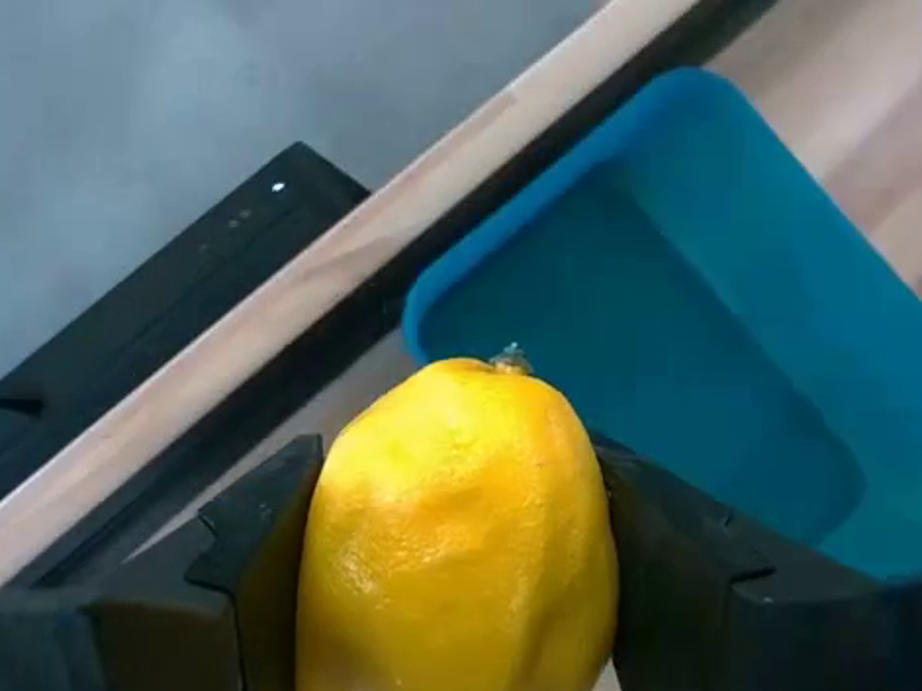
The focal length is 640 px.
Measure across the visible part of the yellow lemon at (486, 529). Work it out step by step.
Actual span: about 3.9 cm
Edges: (306, 529), (609, 529)
Apparent span = 609 - 306 = 303 px
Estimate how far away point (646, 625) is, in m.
0.08
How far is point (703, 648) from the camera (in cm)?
6.9
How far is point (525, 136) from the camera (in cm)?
23.5
